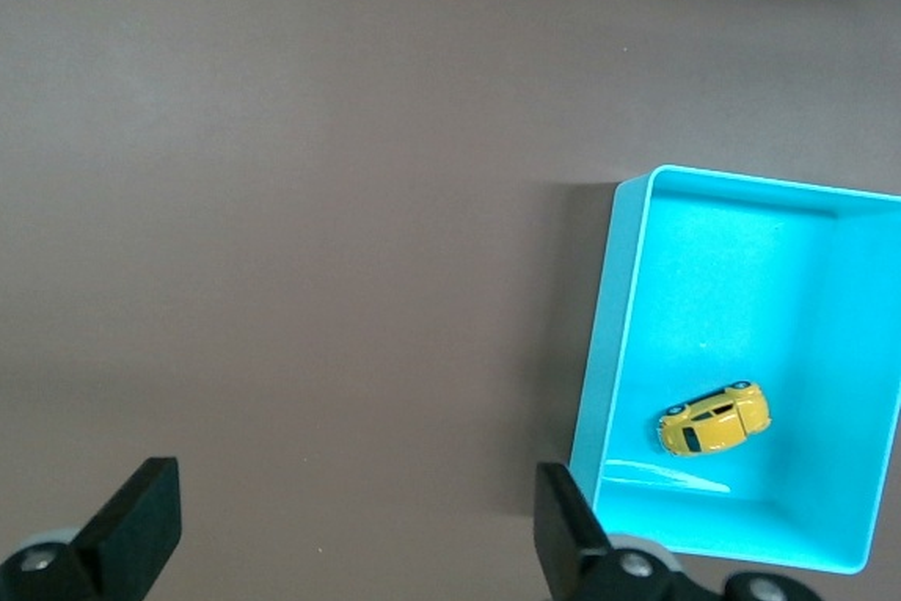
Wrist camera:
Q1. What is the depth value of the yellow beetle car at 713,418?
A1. ~56.8 cm

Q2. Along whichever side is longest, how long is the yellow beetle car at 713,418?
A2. ~10.4 cm

